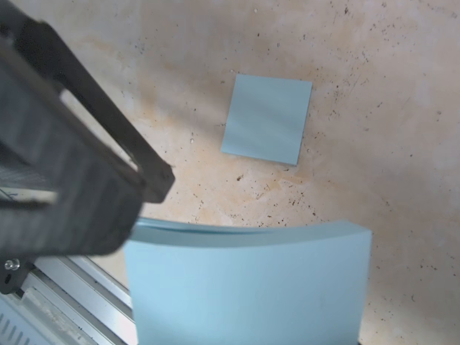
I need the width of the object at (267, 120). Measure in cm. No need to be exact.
8 cm
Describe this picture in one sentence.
A dark gripper part and a large pale blue object are seen close up above a speckled, stained beige surface with a flat pale blue square lying on it.
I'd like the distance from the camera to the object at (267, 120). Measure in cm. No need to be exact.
24 cm
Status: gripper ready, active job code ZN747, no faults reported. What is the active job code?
It is ZN747.
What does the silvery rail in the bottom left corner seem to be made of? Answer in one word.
Metal
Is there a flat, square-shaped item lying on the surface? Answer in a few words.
Yes, there is one.
